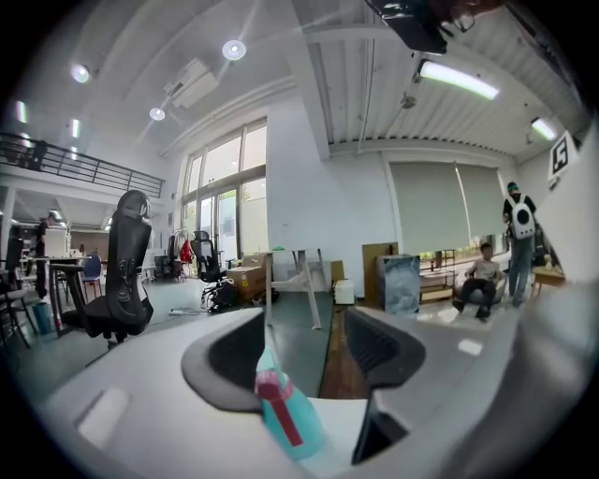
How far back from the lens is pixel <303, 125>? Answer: From where the picture was taken, pixel <303, 125> is about 2.59 metres away.
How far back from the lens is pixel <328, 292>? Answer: From where the picture was taken, pixel <328, 292> is about 2.15 metres away.
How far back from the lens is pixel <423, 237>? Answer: From where the picture was taken, pixel <423, 237> is about 2.13 metres away.
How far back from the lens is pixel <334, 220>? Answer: From where the picture was taken, pixel <334, 220> is about 2.42 metres away.
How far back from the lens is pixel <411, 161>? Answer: From where the picture was taken, pixel <411, 161> is about 2.15 metres away.
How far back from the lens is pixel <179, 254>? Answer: From where the picture was taken, pixel <179, 254> is about 3.08 metres away.
